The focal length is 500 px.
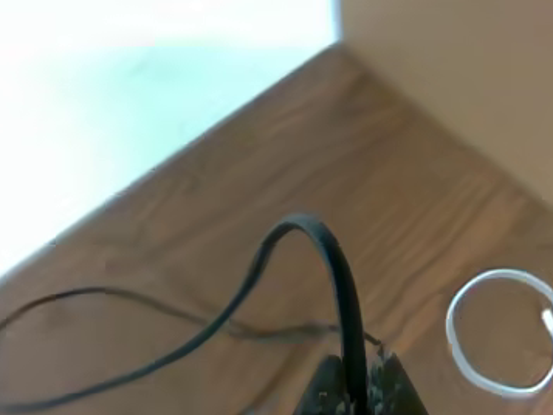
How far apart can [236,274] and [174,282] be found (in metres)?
0.067

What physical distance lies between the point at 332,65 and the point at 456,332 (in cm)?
38.4

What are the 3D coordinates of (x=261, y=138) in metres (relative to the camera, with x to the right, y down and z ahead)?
(-0.016, -0.084, 0.632)

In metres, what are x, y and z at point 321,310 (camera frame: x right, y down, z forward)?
(0.047, 0.105, 0.511)

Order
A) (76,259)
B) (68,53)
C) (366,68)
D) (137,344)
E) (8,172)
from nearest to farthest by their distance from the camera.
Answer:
(68,53) < (8,172) < (137,344) < (76,259) < (366,68)

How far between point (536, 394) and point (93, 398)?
423 millimetres

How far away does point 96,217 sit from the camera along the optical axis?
609 millimetres

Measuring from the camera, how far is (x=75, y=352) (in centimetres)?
53.6

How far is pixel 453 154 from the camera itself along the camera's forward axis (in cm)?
57.4

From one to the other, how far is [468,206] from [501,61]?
166 millimetres

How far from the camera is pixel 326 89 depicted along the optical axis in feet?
2.150

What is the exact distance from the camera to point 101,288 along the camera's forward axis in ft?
1.856

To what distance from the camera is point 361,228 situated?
54.8 centimetres

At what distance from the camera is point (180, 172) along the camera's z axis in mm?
624

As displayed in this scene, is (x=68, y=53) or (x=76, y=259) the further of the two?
(x=76, y=259)

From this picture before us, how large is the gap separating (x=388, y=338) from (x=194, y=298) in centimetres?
20.6

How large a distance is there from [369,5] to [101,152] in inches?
12.96

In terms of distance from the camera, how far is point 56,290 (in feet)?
1.880

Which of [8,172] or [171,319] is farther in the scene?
[171,319]

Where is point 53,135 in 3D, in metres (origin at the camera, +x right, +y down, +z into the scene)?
(-0.198, -0.065, 0.488)

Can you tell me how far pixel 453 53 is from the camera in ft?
1.606

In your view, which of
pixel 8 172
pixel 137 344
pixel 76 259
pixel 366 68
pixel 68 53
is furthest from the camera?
pixel 366 68

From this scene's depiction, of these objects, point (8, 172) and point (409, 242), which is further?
point (409, 242)
